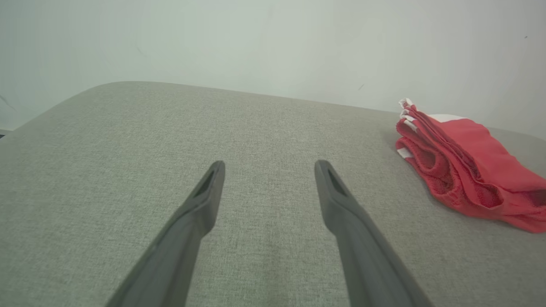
[request] Check: point x=217, y=130 nearer than 20 cm to camera?
[reply] No
[request] Given point x=59, y=211 and the garment @ x=466, y=160, return the one farther from the camera.
[reply] The garment @ x=466, y=160, I'd say.
[request] Camera-to-point x=281, y=117 range? Answer in cm.
[reply] 34.9 cm or so.
[request] in the picture how much farther away point x=232, y=82 is than point x=418, y=223
Answer in cm.
[reply] 39.5 cm.
[request] How far away does point x=496, y=212 sit from the point where this was shot? Answer in cm.
[reply] About 20.3 cm from the camera.
[request] How far away does point x=142, y=210 sit from the point where this was shot? Answer in cm.
[reply] Depth: 18.3 cm.
[request] How distant is the garment @ x=466, y=160 from point x=418, y=223? Answer in cm.
[reply] Straight line: 8.8 cm.
[request] What distance is there between point x=59, y=211 and point x=281, y=117? Answer in cm.
[reply] Around 28.4 cm.
